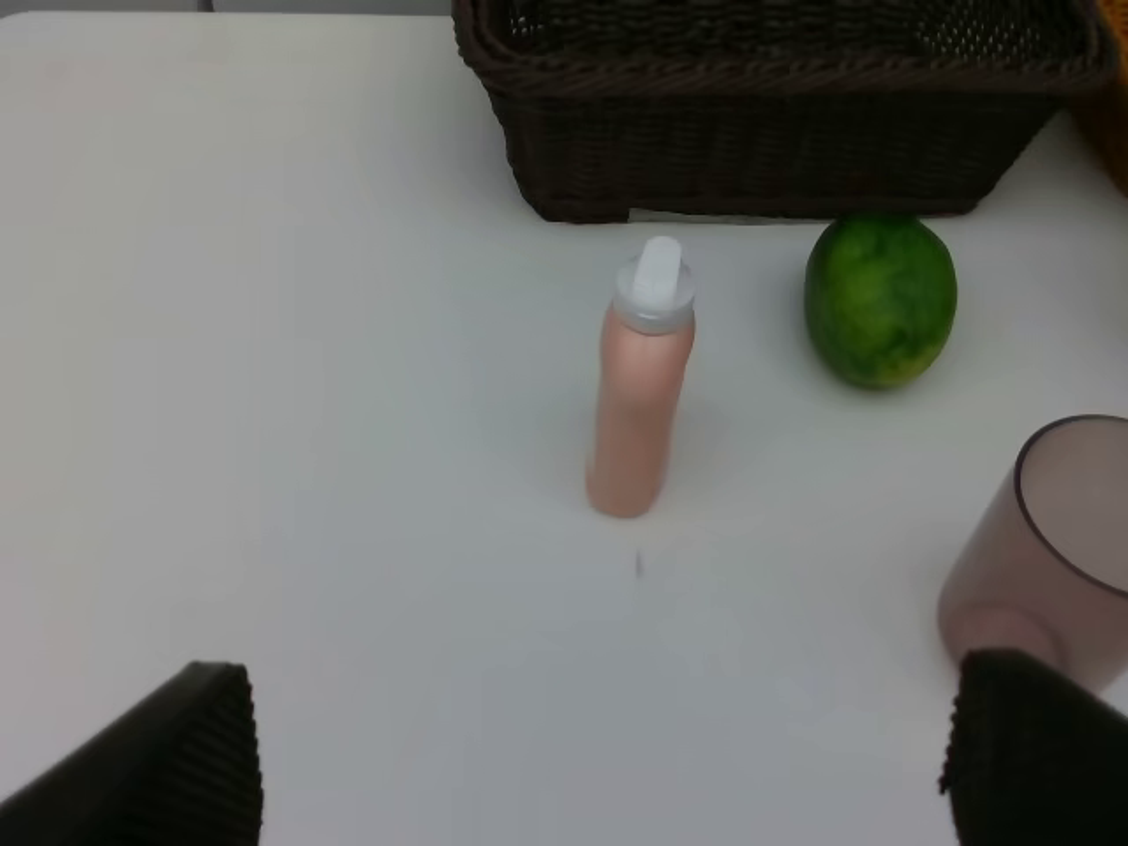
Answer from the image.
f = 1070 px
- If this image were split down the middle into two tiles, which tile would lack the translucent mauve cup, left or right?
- left
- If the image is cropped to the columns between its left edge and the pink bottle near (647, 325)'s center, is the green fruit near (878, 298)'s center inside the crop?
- no
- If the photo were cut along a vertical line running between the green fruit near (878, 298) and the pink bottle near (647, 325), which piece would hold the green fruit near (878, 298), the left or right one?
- right
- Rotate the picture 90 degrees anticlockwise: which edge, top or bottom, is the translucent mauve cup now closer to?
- top
